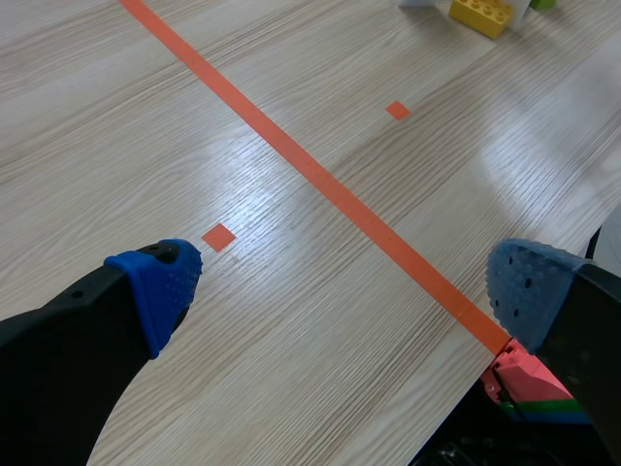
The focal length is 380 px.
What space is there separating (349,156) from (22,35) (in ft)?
1.152

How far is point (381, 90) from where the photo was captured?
38.1cm

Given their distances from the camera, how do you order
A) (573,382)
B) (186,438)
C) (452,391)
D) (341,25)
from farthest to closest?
(341,25), (452,391), (186,438), (573,382)

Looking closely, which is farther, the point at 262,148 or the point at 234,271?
the point at 262,148

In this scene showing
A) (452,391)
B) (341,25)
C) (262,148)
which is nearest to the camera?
(452,391)

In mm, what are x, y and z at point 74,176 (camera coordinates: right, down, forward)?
(-199, -54, 315)

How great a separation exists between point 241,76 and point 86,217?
0.641 feet

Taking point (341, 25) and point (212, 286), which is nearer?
point (212, 286)

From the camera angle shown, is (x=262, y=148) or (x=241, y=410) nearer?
(x=241, y=410)

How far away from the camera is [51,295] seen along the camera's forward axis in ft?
0.890

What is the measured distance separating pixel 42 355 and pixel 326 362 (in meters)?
0.220

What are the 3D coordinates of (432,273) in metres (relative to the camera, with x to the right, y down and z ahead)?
(0.093, 0.026, 0.299)

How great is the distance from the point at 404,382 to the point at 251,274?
134 millimetres

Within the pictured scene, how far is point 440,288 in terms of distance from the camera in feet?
0.963

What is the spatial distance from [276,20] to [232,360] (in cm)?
35.7

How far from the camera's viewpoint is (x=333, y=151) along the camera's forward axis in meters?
0.343

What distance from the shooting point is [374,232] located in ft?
1.020

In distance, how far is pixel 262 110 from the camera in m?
0.358

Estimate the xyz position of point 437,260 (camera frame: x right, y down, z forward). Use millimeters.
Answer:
(99, 16, 304)

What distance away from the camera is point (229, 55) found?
15.18 inches

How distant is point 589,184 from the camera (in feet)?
1.142

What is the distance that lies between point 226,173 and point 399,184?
0.490ft

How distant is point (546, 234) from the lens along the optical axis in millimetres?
322
